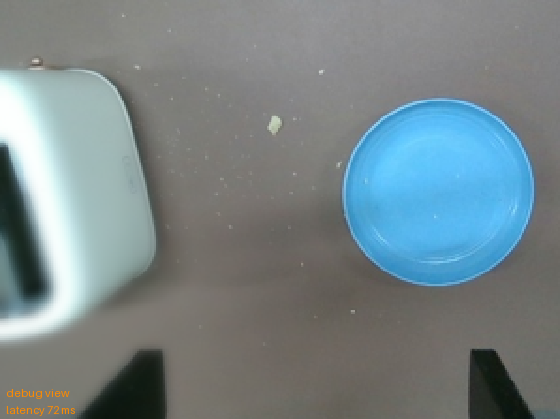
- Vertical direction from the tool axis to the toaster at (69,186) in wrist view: up
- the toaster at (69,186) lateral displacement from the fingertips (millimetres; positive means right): -219
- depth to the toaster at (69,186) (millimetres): 416
